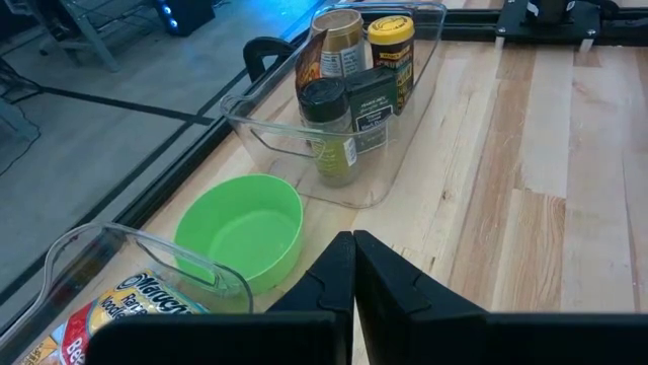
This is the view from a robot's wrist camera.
<question>If you had to point to where the packet at pixel (143, 295) isn't, would you point left or right of centre?</question>
<answer>Right</answer>
<question>Coming at the packet at pixel (143, 295) from the side opposite the gripper: is that from the right or left in the image?</question>
<answer>Left</answer>
